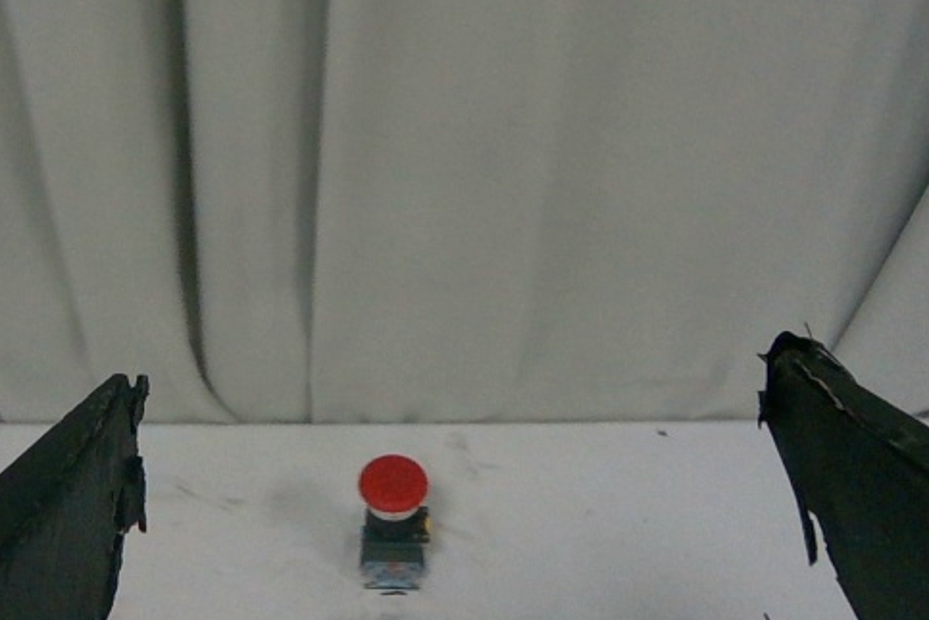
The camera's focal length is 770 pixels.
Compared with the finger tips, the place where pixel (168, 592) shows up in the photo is lower.
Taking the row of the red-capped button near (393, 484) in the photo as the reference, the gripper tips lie above it.
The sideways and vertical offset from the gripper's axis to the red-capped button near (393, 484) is 1.0 cm right and 26.8 cm down.
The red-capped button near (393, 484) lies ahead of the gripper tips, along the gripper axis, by 20.7 cm.
